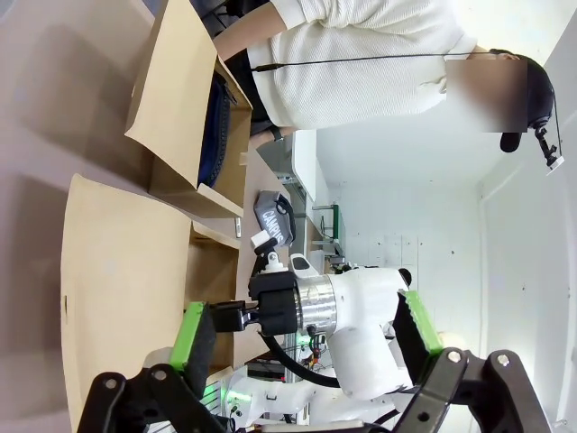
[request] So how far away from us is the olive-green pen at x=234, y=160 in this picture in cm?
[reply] not visible
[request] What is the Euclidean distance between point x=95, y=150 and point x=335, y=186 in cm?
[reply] 372
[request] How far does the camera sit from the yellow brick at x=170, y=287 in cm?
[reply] can't see any yellow brick
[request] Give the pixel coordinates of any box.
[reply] x=172, y=108
